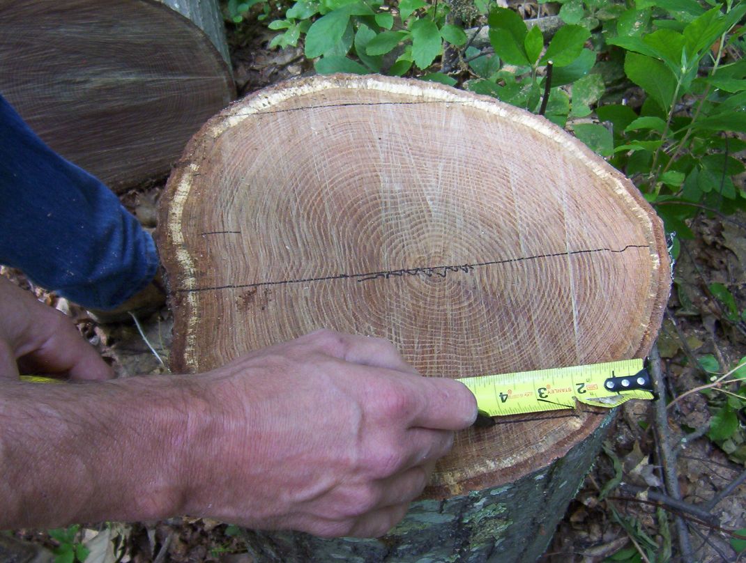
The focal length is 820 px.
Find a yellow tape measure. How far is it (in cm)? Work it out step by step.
Location: (561, 387)
Opposite edges: (475, 394), (650, 381)
Size in the image = √((650 - 475)² + (394 - 381)²) = 175 px
Actual size ≈ 11.6 cm
Distance = focal length × actual size / size in the image = 820 × 11.6 / 175 = 54.4 cm
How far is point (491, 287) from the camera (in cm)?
58.5
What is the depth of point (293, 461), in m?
0.464
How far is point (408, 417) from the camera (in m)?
0.471
